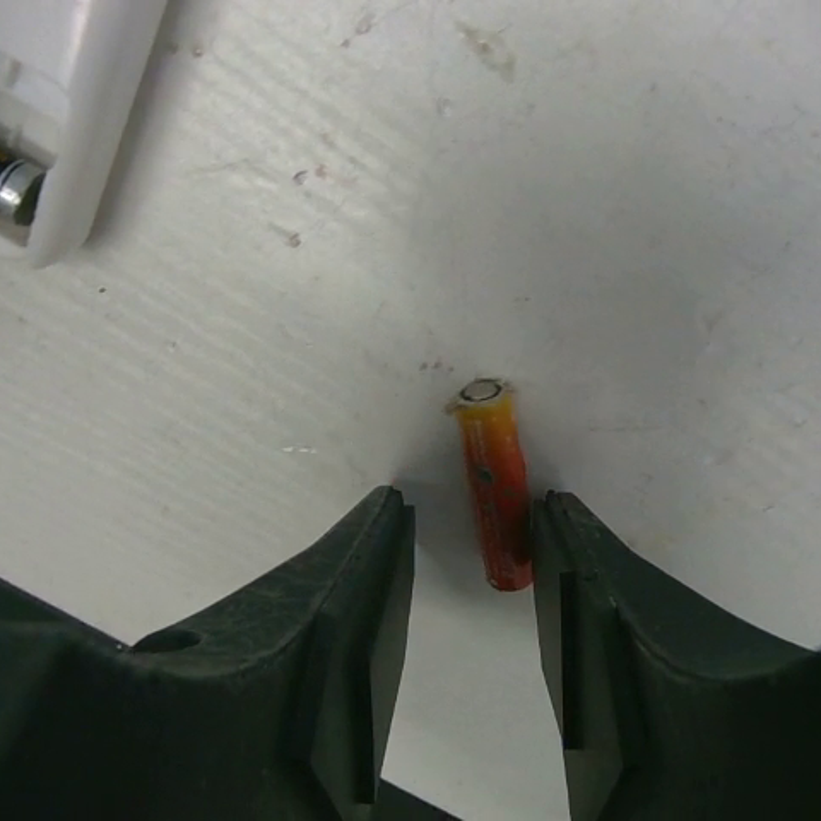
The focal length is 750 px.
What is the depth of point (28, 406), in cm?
15.0
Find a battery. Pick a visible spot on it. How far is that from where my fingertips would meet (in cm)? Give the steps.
Where the fingertips would meet: at (470, 500), depth ≈ 14.9 cm
Battery: at (483, 409), depth ≈ 13.7 cm
Ahead = object depth - fingertip depth = 13.7 - 14.9 = -1.2 cm
Right of the fingertips ≈ 0.3 cm
Down from the fingertips ≈ -1.8 cm
Total distance = sqrt(ahead^2 + right^2 + down^2) = sqrt((-1.2)^2 + 0.3^2 + (-1.8)^2) = 2.2 cm
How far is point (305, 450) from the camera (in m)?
0.150
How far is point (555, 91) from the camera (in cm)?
11.6
